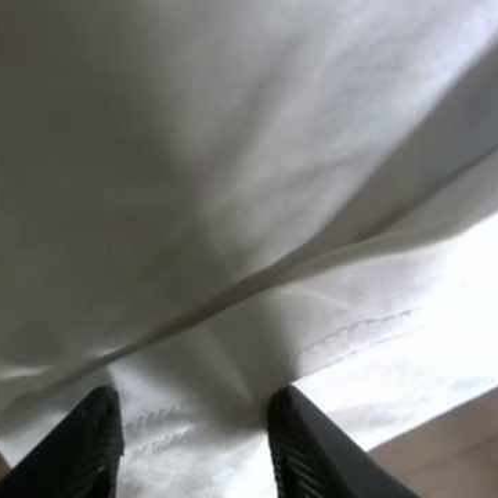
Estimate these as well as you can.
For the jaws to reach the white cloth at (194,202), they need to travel 0 cm to the right, 4 cm up and 1 cm forward.
